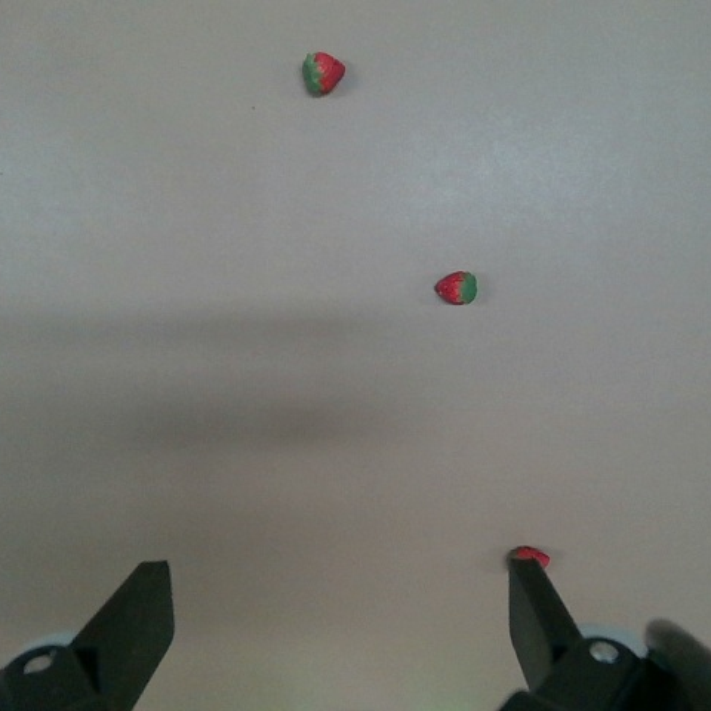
Q: Width across the tiny red green-capped strawberry near (323,70), please. (Unit: millimetres)
A: 32 mm
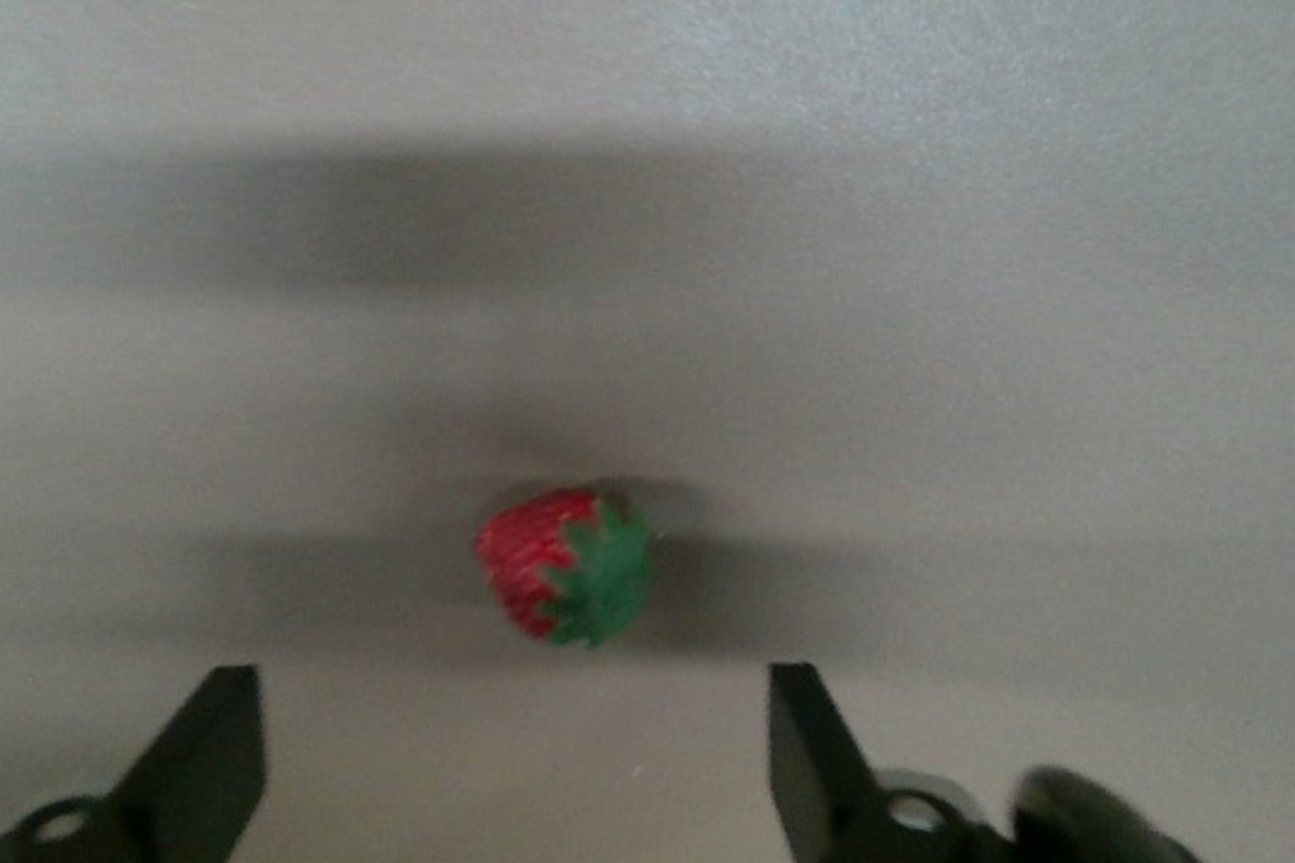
Q: Width across the red strawberry, please. (Unit: millimetres)
A: 33 mm
